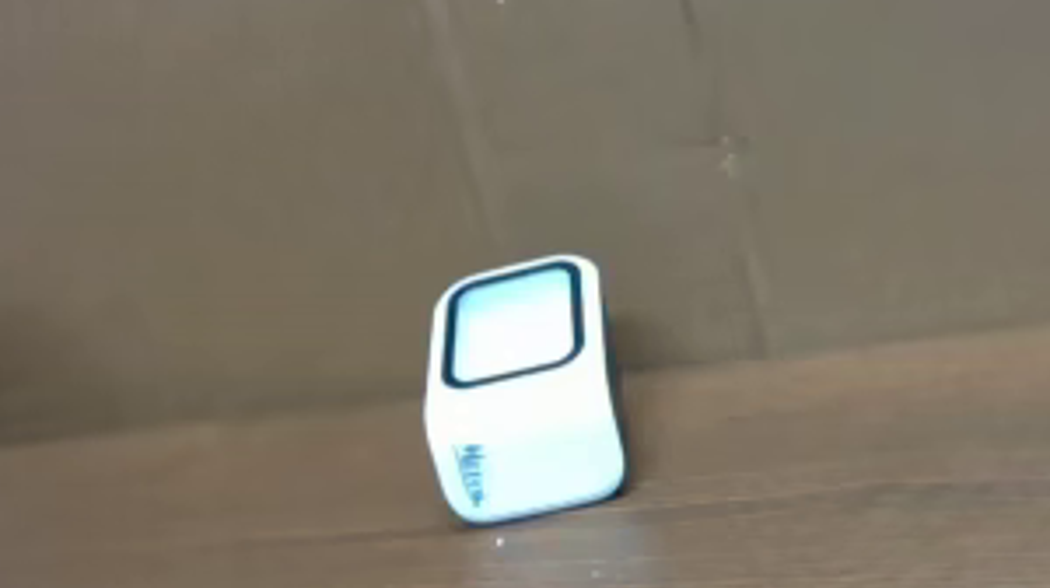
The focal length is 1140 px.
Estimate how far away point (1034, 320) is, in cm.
60.1
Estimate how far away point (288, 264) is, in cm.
73.2
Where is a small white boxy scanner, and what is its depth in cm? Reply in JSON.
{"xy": [519, 411], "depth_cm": 53.0}
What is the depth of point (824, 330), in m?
0.640
